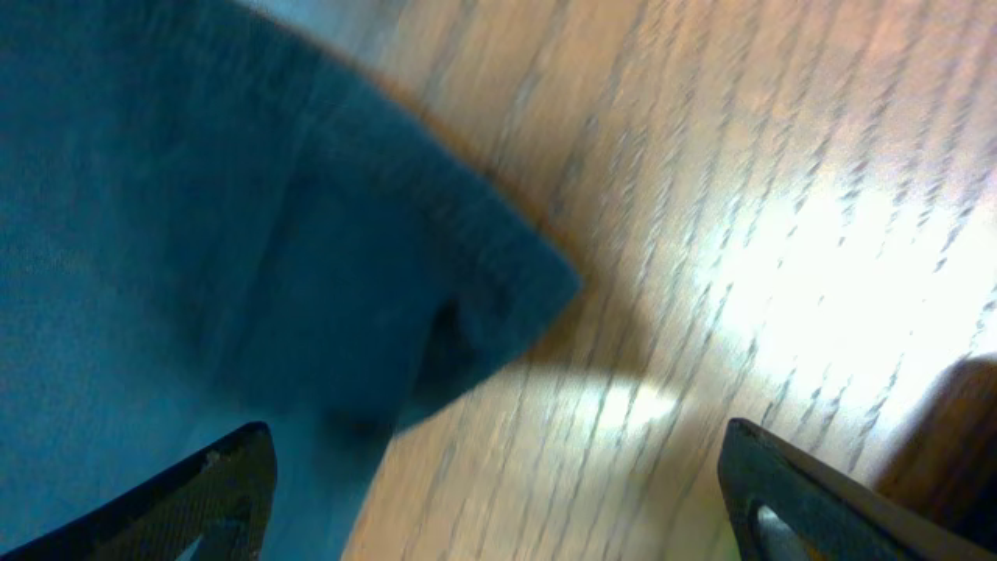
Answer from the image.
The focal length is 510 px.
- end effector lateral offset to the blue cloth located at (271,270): 5 centimeters to the left
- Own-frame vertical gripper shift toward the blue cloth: up
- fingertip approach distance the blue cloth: 4 centimeters
